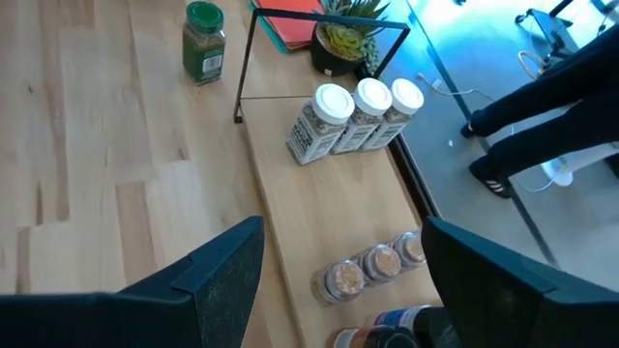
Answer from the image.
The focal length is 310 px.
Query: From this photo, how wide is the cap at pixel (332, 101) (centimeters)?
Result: 4 cm.
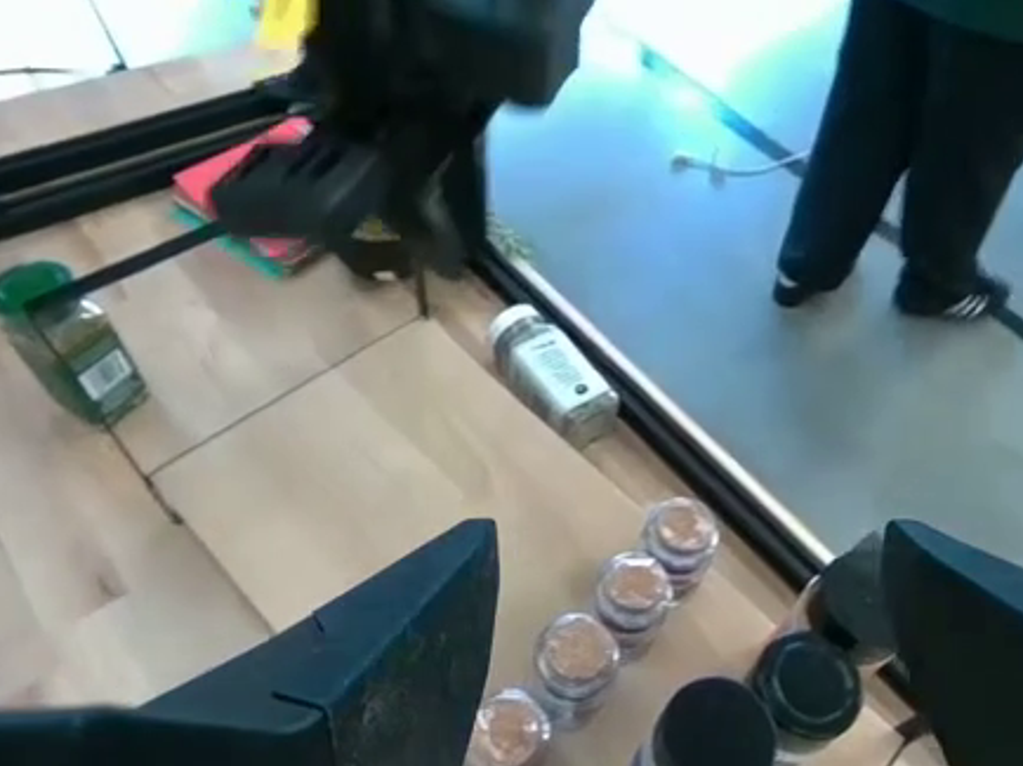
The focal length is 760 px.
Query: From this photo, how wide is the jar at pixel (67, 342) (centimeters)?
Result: 6 cm.
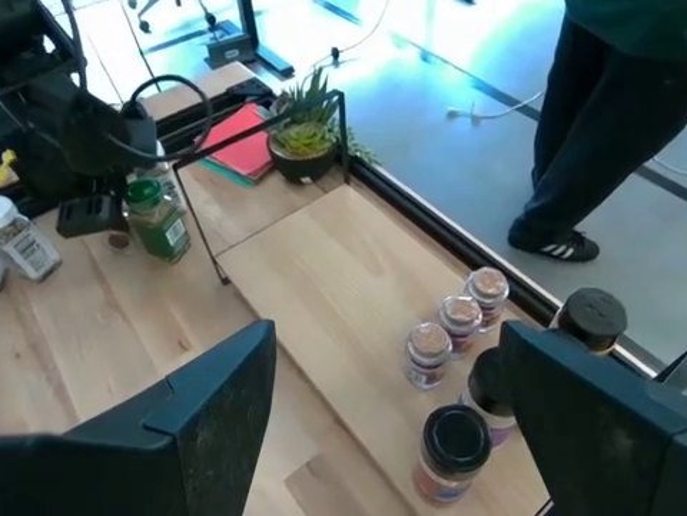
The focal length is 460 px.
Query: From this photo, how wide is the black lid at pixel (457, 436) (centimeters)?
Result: 4 cm.
